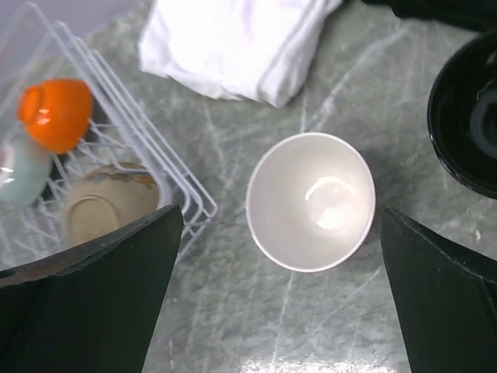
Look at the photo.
Operator: gripper aperture needed for the orange bowl at [56, 107]?
Robot: ~95 mm.
Operator: how far between the pale blue-green bowl at [27, 162] and the dish rack at [66, 60]
Robot: ~209 mm.
